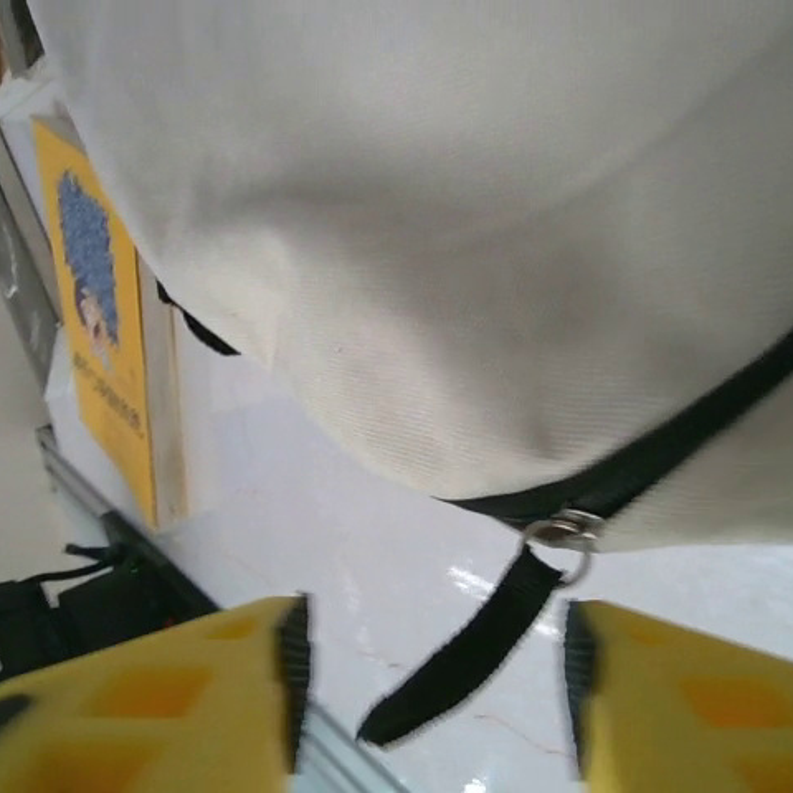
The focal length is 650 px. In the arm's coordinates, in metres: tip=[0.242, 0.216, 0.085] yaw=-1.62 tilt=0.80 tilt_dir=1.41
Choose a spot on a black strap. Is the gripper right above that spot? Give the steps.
Black strap: at (508, 610)
Going straight down, the gripper lands at: (577, 533)
Offset right in the image ≈ -0.007 m
Offset up in the image ≈ -0.016 m
Image right, in the arm's axes = (cos(yaw), sin(yaw)) = (cos(-1.62), sin(-1.62)) = (-0.049, -0.999)
Image up, in the arm's axes = (-sin(yaw), cos(yaw)) = (0.999, -0.049)
Move = offset right × image right + offset up × image up = -0.007 × (-0.049, -0.999) + (-0.016) × (0.999, -0.049) = (-0.016, 0.008) m
Target = tip + move = (0.242, 0.216) + (-0.016, 0.008) = (0.226, 0.224) m
Distance to move = √((-0.016)² + 0.008²) = 0.018 m
Lined up (within 0.02 m)? 0.018 < 0.02, so yes
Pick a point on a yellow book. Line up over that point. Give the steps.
Yellow book: at (96, 263)
Going straight down, the gripper lands at: (577, 533)
Offset right in the image ≈ -0.321 m
Offset up in the image ≈ 0.003 m
Image right, in the arm's axes = (cos(yaw), sin(yaw)) = (cos(-1.62), sin(-1.62)) = (-0.049, -0.999)
Image up, in the arm's axes = (-sin(yaw), cos(yaw)) = (0.999, -0.049)
Move = offset right × image right + offset up × image up = -0.321 × (-0.049, -0.999) + 0.003 × (0.999, -0.049) = (0.019, 0.321) m
Target = tip + move = (0.242, 0.216) + (0.019, 0.321) = (0.261, 0.537) m
Distance to move = √(0.019² + 0.321²) = 0.322 m
Already lined up (within 0.02 m)? 0.322 ≥ 0.02, so no
